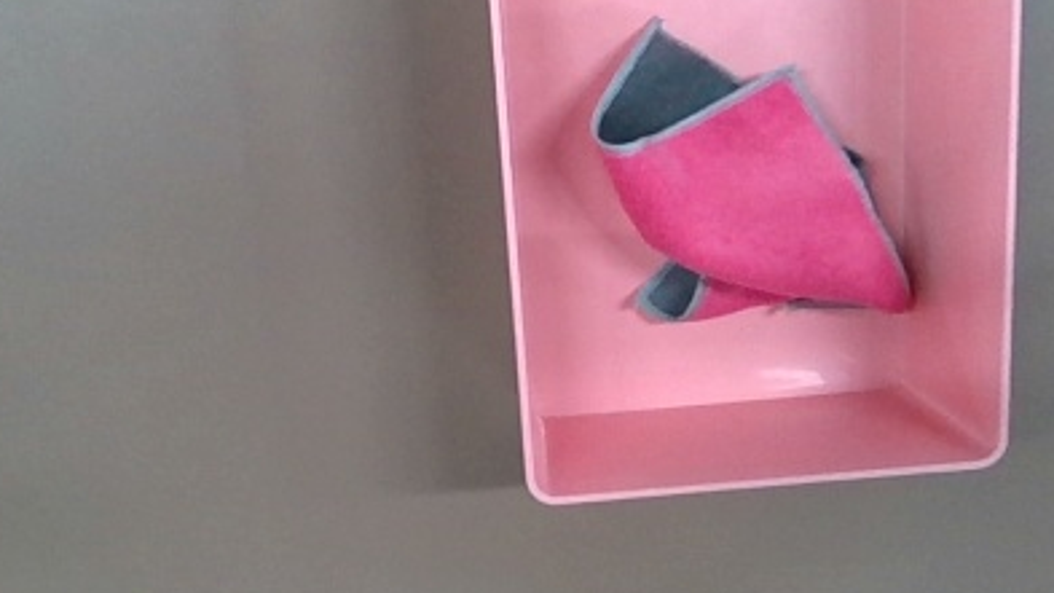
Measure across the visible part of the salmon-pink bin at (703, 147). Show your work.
True span ≈ 25.7 cm
Endpoints: (503, 163), (1017, 123)
Span in pixels = sqrt((1017 - 503)^2 + (163 - 123)^2) = 516 px
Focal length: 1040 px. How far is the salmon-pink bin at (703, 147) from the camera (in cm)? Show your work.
Distance = focal length * true span / span in pixels = 1040 * 25.7 / 516 = 51.8 cm
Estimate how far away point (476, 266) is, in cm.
60.1
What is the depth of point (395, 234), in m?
0.60
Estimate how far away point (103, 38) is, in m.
0.57
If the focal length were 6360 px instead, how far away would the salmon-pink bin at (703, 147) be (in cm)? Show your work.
Distance = focal length * true span / span in pixels = 6360 * 25.7 / 516 = 316.8 cm
